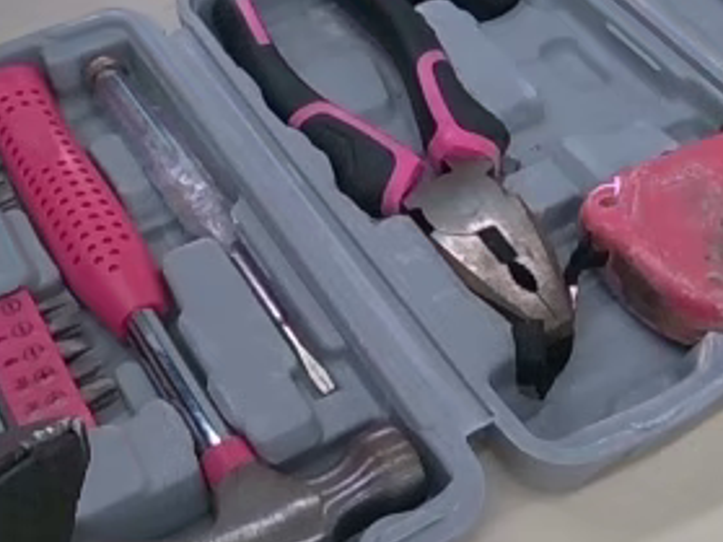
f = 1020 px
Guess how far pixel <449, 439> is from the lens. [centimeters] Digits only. 22.8
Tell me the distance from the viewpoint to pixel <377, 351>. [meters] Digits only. 0.243
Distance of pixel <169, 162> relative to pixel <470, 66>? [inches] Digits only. 3.7
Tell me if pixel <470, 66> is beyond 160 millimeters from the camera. yes
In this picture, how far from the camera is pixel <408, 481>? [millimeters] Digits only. 222
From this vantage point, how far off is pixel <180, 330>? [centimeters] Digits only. 25.1
